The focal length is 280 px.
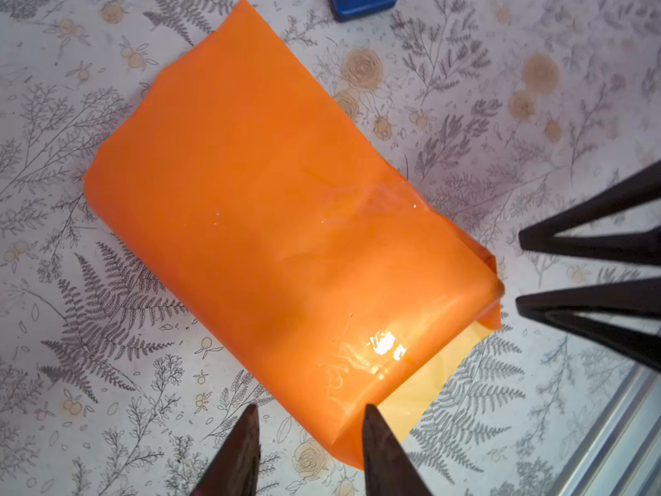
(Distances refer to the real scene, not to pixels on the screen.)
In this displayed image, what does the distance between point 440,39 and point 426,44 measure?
0.015m

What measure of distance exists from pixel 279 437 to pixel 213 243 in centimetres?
15.9

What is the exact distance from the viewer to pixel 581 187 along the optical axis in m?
0.283

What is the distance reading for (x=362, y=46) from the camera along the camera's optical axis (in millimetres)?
262

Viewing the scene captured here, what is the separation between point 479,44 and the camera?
282 millimetres

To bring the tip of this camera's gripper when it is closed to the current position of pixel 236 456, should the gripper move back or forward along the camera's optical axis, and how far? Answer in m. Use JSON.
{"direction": "back", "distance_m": 0.026}

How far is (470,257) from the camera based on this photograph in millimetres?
158

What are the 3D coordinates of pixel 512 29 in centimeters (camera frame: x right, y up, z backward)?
(17.8, 20.0, -29.1)

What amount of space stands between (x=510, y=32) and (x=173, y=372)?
1.386ft

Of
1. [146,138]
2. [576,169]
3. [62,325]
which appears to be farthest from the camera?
[576,169]

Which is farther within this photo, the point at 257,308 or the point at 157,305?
the point at 157,305

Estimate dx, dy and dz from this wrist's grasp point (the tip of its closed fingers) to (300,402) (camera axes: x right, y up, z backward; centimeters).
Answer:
(-1.2, -2.7, -5.8)

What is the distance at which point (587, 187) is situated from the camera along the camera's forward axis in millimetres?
284

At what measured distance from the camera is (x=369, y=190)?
0.158 meters

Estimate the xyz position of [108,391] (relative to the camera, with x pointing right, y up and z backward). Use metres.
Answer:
(-0.169, -0.102, -0.199)

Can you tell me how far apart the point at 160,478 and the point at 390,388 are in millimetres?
191

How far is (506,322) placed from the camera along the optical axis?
0.255 m

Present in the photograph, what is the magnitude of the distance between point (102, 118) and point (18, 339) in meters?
0.172

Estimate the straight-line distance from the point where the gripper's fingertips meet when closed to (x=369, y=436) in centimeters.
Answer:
2.0

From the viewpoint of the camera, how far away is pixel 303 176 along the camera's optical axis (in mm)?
155

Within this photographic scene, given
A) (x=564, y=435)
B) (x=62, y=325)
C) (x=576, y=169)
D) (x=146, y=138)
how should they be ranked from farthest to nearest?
(x=576, y=169) → (x=564, y=435) → (x=62, y=325) → (x=146, y=138)

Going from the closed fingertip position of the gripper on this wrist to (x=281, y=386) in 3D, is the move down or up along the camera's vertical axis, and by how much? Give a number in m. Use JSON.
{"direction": "down", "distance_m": 0.020}

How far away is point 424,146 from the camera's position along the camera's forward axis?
261mm

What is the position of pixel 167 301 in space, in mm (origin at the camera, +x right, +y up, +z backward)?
(-129, -40, -212)

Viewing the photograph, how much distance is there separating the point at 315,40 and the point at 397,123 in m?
0.102

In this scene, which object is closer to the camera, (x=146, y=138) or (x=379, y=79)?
(x=146, y=138)
